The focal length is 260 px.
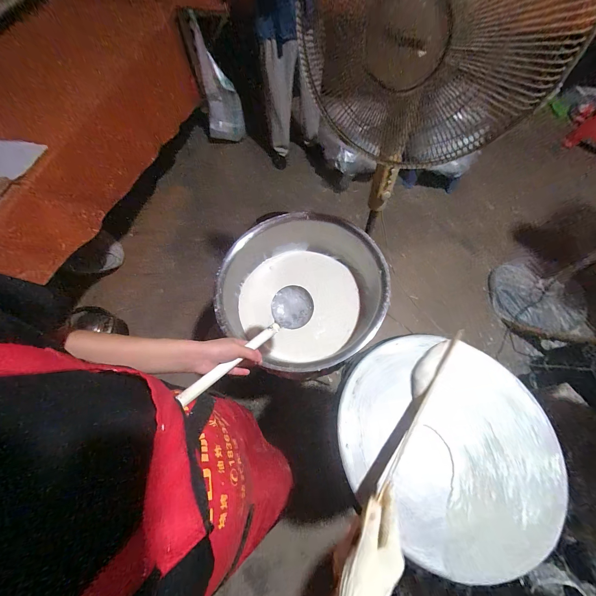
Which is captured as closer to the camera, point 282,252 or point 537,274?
point 282,252

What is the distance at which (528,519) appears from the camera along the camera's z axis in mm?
400

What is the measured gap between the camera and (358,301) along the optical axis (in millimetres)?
858

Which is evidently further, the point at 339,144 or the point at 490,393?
the point at 339,144

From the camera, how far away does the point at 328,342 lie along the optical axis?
2.676ft

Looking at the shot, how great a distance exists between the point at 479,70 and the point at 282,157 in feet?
5.41

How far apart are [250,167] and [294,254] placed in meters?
1.08

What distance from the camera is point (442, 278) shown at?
5.076 feet

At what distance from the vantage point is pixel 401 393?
491 mm

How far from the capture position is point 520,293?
1.39 m

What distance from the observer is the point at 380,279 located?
74.6 centimetres

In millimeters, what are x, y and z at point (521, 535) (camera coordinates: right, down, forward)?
(337, 358, 390)

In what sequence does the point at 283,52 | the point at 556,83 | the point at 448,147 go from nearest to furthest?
the point at 556,83 → the point at 448,147 → the point at 283,52

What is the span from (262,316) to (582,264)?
1456mm

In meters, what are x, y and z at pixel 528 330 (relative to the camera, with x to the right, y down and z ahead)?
(1.188, 0.169, 1.334)

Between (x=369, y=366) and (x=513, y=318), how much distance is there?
4.307ft

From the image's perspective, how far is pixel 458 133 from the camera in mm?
562

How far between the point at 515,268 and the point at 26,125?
7.602 ft

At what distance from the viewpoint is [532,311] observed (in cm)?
135.5

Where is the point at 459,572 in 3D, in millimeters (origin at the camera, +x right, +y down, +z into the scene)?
(236, 401, 378)

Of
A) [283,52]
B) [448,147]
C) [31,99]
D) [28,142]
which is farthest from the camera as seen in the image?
[283,52]

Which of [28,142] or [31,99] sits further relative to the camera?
[28,142]

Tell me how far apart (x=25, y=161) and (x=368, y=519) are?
1.64 meters
